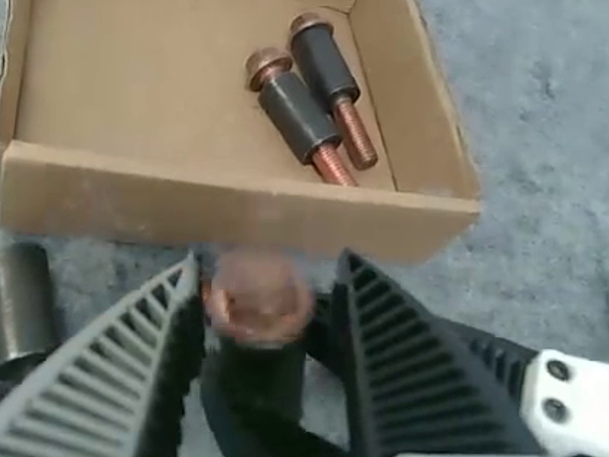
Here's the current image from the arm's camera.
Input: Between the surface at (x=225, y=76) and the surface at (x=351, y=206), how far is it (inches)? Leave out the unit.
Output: 3.1
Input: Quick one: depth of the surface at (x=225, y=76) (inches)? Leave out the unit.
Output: 9.6
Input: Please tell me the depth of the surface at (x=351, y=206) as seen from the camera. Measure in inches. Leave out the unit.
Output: 7.8
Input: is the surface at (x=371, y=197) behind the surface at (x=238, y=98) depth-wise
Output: No.
